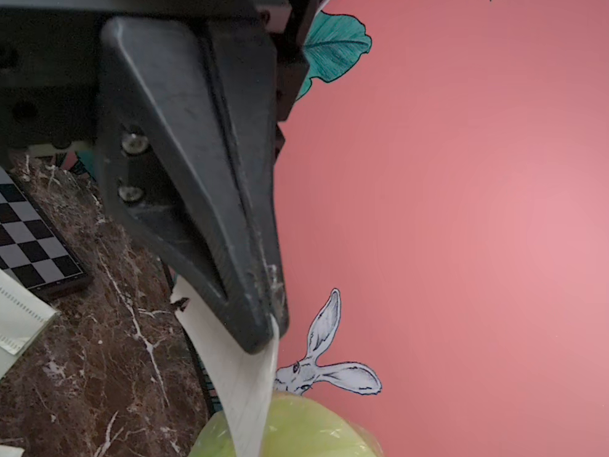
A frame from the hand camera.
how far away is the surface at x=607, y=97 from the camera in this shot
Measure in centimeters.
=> 54.5 cm
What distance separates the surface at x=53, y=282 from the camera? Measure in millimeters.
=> 570 mm
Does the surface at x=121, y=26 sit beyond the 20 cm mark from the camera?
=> no
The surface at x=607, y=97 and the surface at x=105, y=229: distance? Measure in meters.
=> 0.795 m
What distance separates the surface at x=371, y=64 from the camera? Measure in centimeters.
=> 73.6 cm
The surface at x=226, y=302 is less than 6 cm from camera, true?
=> no
